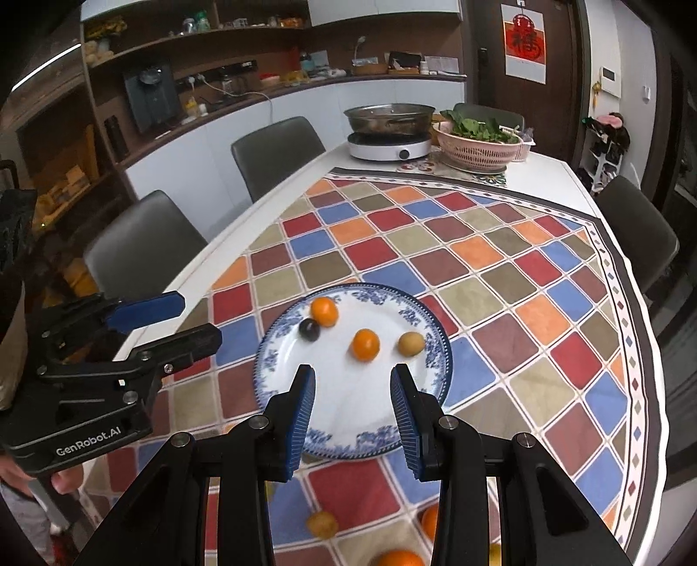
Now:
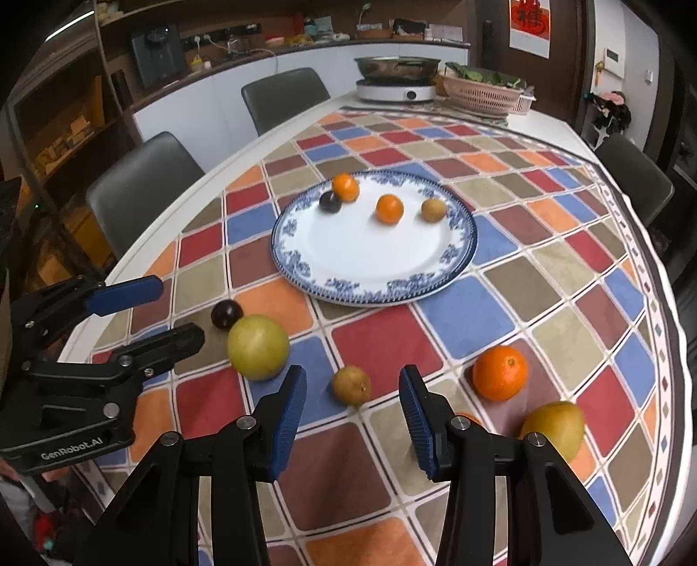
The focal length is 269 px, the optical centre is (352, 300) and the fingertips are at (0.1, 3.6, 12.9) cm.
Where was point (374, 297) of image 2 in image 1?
[343, 452]
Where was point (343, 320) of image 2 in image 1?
[319, 465]
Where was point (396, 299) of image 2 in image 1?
[362, 456]
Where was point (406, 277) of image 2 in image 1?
[375, 429]
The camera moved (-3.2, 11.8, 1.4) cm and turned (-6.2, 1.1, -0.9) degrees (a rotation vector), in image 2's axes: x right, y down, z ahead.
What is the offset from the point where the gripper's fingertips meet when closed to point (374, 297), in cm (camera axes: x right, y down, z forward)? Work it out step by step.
Same point in image 1: (343, 452)
Lens distortion: too large to triangulate
Depth: about 21.8 cm
Right of the camera = (x - centre x) * depth / focal length = (374 - 352) * 21.8 / 269 = 1.8 cm
Down from the camera = (y - centre y) * depth / focal length = (297 - 300) * 21.8 / 269 = -0.2 cm
Offset = (right, down, depth) - fingertips = (1.8, -0.2, 21.8) - (0.1, 3.6, 12.9) = (1.7, -3.8, 8.9) cm
Would closing now pinch that exact spot? no
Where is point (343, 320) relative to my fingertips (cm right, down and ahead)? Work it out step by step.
Same point in image 1: (319, 465)
Lens distortion: too large to triangulate
Depth: about 22.4 cm
Right of the camera = (x - centre x) * depth / focal length = (343 - 352) * 22.4 / 269 = -0.7 cm
Down from the camera = (y - centre y) * depth / focal length = (320 - 300) * 22.4 / 269 = 1.7 cm
Offset = (right, down, depth) - fingertips = (-0.7, 1.7, 22.4) - (0.1, 3.6, 12.9) = (-0.8, -1.9, 9.5) cm
Would closing now pinch that exact spot? no
